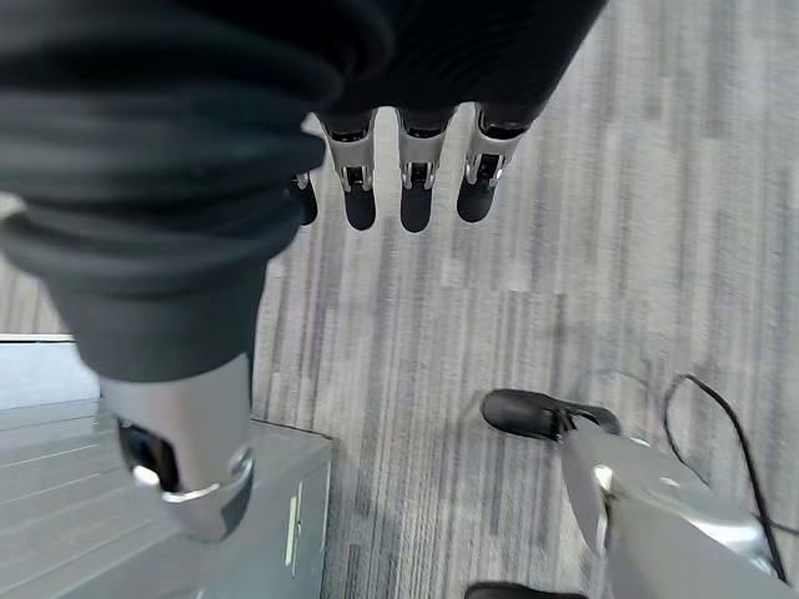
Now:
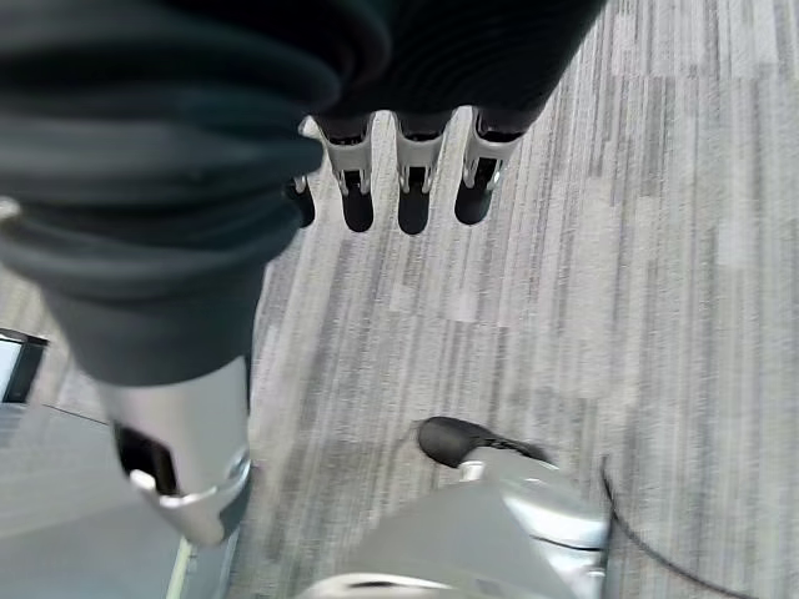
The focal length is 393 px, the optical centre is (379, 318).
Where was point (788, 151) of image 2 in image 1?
out of view
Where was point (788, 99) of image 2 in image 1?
out of view
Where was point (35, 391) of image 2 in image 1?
hidden
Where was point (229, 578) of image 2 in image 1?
[324, 533]
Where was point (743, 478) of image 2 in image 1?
out of view
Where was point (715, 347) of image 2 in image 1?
[787, 296]
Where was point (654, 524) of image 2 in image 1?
[719, 472]
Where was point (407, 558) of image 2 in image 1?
moved
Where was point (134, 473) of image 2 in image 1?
on the gripper
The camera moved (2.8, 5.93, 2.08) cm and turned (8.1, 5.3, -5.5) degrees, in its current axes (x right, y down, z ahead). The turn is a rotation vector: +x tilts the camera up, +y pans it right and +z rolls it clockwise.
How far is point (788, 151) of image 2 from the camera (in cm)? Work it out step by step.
Same point in image 1: out of view, so can't triangulate
Depth by eye: about 59.8 cm
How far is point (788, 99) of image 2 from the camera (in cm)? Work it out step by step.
Same point in image 1: out of view, so can't triangulate
Depth by eye: about 61.4 cm
